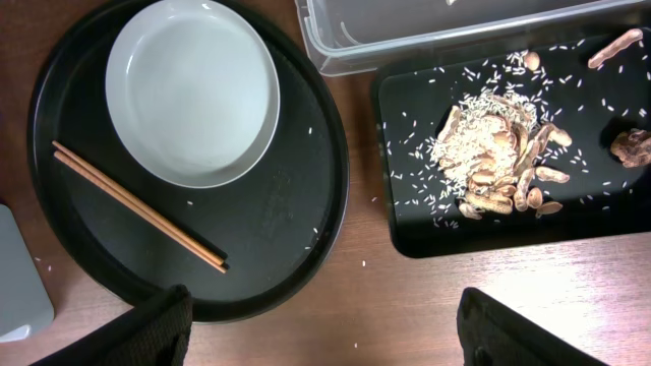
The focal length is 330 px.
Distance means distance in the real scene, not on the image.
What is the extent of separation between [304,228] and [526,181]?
0.763 ft

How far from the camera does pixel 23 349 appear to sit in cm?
46.2

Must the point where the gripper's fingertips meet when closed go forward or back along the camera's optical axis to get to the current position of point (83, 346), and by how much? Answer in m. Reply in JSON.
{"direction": "back", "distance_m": 0.035}

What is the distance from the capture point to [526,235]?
0.33 m

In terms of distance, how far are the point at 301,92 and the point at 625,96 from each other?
305 millimetres

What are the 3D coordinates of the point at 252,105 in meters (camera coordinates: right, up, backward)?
(-0.074, 0.081, -0.348)

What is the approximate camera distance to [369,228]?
1.196 feet

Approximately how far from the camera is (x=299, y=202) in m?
0.36

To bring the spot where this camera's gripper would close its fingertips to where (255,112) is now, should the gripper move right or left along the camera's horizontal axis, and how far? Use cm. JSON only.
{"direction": "left", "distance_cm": 7.0}

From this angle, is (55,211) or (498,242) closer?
(498,242)

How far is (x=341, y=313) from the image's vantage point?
39.1cm

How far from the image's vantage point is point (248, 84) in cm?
34.4

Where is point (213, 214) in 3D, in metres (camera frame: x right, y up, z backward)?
(-0.126, -0.036, -0.379)

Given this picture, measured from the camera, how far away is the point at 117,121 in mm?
353

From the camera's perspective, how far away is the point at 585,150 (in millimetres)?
318

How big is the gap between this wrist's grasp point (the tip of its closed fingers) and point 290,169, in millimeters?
269

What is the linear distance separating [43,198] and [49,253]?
87 millimetres

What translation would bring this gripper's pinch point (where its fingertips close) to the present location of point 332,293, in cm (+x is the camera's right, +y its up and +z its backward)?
(1.1, -9.5, -29.2)

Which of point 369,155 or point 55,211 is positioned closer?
point 369,155

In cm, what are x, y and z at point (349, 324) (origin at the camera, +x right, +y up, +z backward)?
(3.2, -17.0, -39.2)

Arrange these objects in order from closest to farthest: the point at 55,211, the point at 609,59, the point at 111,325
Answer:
the point at 111,325
the point at 609,59
the point at 55,211

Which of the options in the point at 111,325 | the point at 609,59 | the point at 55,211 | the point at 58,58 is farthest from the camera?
the point at 55,211

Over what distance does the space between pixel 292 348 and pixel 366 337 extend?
0.308 feet

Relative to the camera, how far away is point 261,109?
1.140 feet

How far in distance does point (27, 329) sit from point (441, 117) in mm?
554

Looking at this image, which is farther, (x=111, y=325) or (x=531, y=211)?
(x=531, y=211)

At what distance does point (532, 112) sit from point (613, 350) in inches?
11.04
